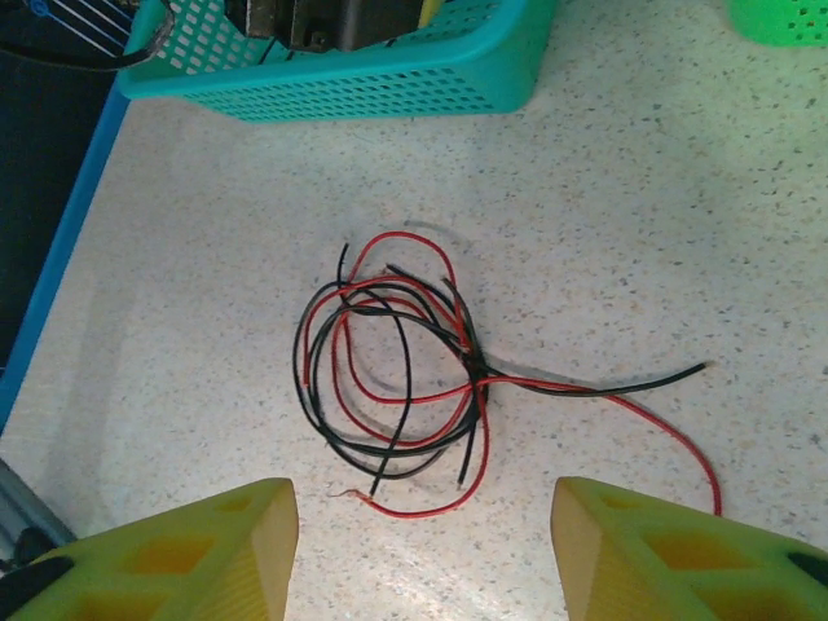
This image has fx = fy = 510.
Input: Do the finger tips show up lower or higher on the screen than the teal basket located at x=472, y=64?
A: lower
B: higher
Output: A
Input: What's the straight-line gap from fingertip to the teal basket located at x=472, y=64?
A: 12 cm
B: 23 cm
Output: B
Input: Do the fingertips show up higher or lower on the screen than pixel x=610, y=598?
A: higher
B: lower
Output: A
